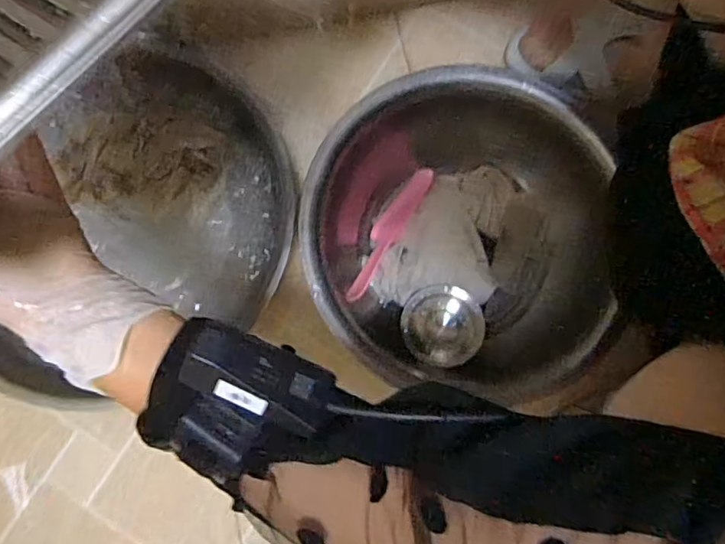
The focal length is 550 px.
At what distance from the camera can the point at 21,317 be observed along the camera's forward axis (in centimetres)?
27.7

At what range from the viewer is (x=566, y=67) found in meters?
0.621

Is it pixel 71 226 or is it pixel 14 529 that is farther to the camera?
pixel 14 529

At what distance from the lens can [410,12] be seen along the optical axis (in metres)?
0.643

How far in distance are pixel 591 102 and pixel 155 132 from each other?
437 millimetres

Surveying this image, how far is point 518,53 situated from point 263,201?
1.137ft

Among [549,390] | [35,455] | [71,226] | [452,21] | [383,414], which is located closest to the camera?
[383,414]

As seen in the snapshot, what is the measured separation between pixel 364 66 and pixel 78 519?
56.8 centimetres

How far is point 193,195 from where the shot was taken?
1.833ft

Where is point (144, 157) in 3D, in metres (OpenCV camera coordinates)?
(-0.222, -0.117, 0.548)

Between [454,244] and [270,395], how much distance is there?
14.07 inches

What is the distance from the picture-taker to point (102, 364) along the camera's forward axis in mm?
279

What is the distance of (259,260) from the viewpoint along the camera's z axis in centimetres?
55.7

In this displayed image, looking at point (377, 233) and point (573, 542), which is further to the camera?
point (377, 233)

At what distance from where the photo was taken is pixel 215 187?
0.562 metres

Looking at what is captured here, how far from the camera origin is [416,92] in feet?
1.800

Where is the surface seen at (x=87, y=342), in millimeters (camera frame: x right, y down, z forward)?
(-139, 35, 278)

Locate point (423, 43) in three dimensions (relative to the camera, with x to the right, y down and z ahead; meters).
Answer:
(0.074, -0.279, 0.653)

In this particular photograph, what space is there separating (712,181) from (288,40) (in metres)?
0.448

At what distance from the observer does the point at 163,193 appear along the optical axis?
554 millimetres

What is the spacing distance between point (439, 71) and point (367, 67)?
13.0 centimetres

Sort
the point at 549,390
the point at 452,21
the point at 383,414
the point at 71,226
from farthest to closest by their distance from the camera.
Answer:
the point at 452,21 > the point at 549,390 > the point at 71,226 > the point at 383,414
